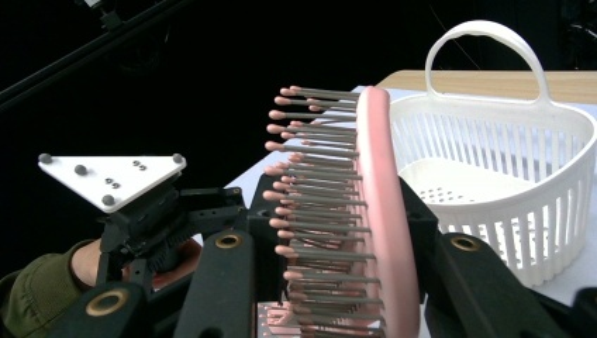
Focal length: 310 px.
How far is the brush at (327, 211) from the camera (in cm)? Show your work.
Real span ≈ 3.2 cm
Edge pixels: (275, 214), (405, 209)
Span in the image = √((405 - 275)² + (214 - 209)²) = 130 px
Distance = focal length × real span / span in the image = 310 × 3.2 / 130 = 7.6 cm
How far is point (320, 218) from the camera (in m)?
0.08
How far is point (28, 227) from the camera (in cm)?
89.6
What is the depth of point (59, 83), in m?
0.80
